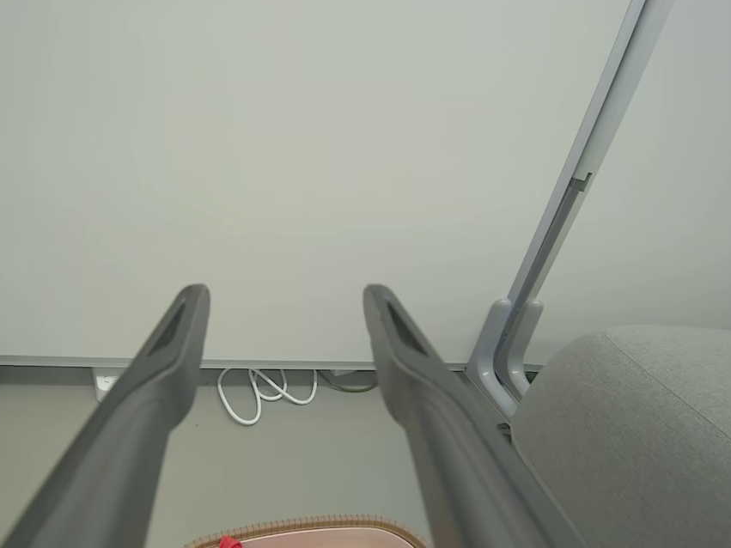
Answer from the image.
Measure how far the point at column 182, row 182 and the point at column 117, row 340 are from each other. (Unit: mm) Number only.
297
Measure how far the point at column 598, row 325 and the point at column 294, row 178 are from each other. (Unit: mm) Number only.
759
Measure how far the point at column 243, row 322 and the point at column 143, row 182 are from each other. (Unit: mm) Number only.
283
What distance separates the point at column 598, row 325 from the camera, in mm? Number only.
994
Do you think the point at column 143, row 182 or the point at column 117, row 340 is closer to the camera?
point at column 143, row 182
